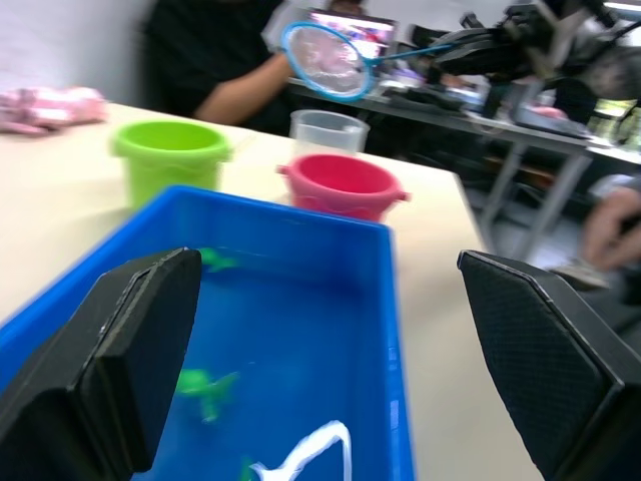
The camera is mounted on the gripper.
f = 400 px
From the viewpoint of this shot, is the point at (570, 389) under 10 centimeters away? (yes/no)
yes
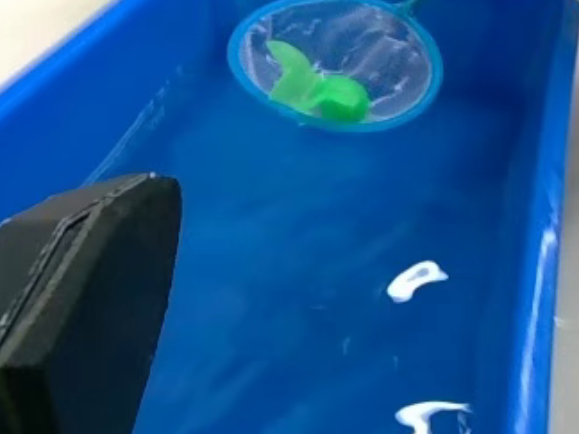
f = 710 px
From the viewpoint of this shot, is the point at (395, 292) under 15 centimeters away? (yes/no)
no
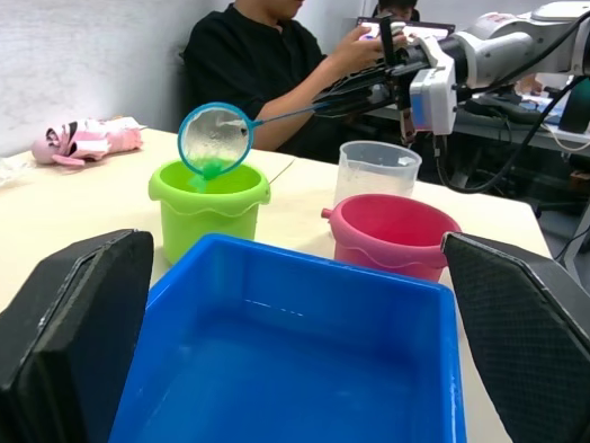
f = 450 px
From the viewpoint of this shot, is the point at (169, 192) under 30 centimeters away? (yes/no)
no
